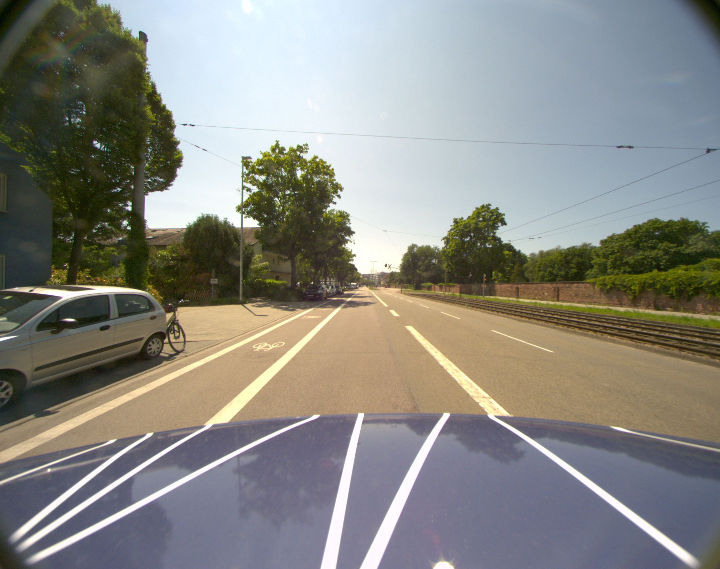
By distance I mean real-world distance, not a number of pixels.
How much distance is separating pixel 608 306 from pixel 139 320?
2950 centimetres

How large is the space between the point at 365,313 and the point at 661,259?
233 feet

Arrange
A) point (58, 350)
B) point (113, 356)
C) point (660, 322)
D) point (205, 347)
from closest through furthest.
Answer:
point (58, 350) → point (113, 356) → point (205, 347) → point (660, 322)

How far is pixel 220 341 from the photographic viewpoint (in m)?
7.77

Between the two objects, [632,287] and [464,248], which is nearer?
[632,287]

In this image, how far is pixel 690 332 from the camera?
35.9 feet

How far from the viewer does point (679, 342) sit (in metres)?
9.39

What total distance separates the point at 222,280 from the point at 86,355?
53.9 ft

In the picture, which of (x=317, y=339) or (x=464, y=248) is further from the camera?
(x=464, y=248)

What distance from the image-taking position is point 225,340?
7.97 meters

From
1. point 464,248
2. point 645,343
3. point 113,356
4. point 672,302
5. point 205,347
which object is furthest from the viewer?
point 464,248

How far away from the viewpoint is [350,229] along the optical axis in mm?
37004

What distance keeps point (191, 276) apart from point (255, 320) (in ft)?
41.3

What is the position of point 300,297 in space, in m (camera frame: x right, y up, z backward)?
(-5.69, -0.90, -23.45)

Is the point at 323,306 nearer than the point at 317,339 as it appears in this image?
No

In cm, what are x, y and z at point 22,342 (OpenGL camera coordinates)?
(-444, -73, -331)

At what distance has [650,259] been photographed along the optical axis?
52.6 metres

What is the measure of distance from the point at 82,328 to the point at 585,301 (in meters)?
31.5

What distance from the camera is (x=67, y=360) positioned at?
376cm

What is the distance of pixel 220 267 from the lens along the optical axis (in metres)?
20.4

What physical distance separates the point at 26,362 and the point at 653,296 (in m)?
28.6

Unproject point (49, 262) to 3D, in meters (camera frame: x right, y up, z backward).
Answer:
(-11.98, 0.94, -9.72)

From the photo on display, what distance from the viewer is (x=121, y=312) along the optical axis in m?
5.30
